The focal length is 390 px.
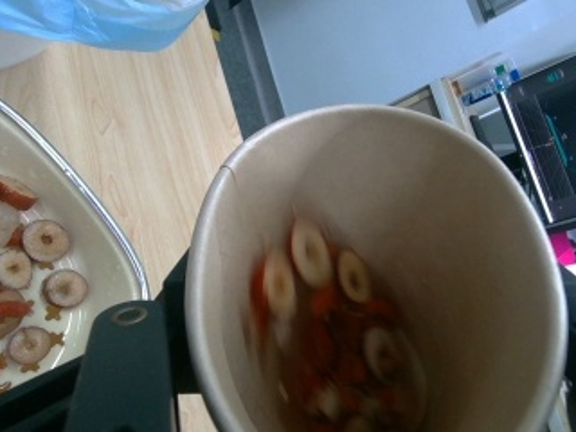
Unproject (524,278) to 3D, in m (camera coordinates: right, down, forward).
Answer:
(0.048, 0.013, 0.076)

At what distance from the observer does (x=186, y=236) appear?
38.3cm

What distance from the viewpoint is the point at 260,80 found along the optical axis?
1735 mm

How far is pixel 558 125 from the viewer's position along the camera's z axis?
1.469 m

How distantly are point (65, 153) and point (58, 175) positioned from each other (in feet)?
0.535

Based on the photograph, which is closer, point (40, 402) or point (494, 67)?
point (40, 402)

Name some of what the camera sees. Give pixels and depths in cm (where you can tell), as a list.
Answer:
- cup [337, 297]
- strainer [96, 238]: 18.4 cm

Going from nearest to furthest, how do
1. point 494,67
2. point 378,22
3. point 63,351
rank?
1. point 63,351
2. point 494,67
3. point 378,22

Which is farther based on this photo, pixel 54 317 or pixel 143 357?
pixel 54 317

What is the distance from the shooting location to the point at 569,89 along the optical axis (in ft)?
4.714

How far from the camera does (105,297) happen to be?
0.186m

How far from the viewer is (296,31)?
1.628 metres

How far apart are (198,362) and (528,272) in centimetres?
6.5

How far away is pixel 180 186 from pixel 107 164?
0.242 feet

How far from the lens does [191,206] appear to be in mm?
401

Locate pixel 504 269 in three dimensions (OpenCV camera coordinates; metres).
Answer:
(0.047, 0.012, 0.082)

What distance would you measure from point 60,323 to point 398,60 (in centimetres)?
145.6

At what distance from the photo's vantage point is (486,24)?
1.224 m
